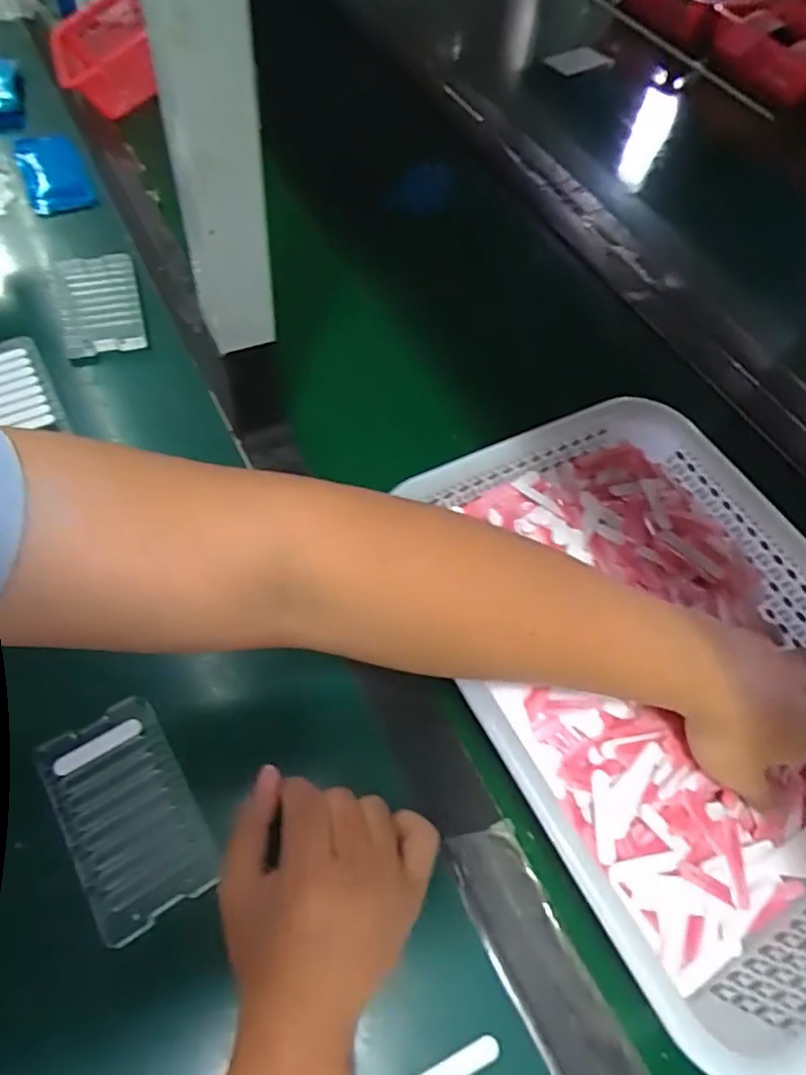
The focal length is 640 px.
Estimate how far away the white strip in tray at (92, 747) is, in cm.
38.6
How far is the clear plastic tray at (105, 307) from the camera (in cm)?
58.5
